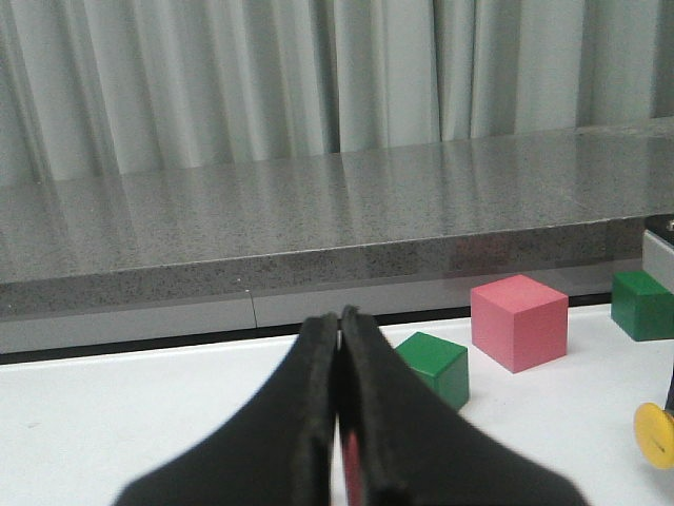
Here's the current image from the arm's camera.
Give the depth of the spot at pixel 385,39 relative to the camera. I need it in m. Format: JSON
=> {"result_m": 1.101}
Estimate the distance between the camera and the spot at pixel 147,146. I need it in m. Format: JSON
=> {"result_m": 1.178}
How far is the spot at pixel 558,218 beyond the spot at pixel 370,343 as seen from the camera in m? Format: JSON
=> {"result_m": 0.443}
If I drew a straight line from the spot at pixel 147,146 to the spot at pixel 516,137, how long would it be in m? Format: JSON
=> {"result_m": 0.812}
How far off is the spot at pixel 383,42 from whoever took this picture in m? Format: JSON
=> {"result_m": 1.108}
